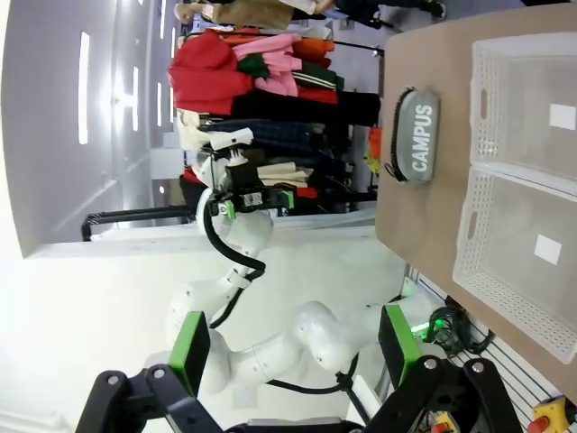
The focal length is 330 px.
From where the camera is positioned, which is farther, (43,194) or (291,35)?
(43,194)

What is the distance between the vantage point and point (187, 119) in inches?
65.23

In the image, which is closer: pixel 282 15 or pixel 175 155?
pixel 282 15

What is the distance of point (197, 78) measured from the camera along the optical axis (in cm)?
151.8

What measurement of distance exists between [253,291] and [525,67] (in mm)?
1771

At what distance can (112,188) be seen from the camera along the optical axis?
11.078ft

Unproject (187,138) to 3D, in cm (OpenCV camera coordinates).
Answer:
(-57.2, -46.5, 169.7)

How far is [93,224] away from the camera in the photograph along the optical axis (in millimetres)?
1827

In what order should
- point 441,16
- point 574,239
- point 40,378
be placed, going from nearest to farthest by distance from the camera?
point 574,239, point 441,16, point 40,378

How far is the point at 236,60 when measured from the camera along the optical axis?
4.956 ft

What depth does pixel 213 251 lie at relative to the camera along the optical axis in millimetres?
1749

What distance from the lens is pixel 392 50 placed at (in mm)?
753

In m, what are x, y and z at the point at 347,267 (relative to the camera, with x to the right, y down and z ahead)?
(0.351, 0.280, 2.039)

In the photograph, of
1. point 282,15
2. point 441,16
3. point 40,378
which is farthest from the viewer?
point 282,15

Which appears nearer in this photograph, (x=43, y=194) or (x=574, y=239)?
(x=574, y=239)

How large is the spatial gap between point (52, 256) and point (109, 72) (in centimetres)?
251.6

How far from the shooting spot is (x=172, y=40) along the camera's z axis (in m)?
5.99

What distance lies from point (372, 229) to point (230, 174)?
1681 millimetres

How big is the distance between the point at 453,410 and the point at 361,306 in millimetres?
2164

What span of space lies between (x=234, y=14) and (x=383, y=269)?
8.047ft

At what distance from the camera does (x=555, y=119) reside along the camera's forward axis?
0.36 meters

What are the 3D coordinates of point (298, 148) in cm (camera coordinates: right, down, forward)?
(3.8, -41.8, 179.9)

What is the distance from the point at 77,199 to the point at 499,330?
3.02 m
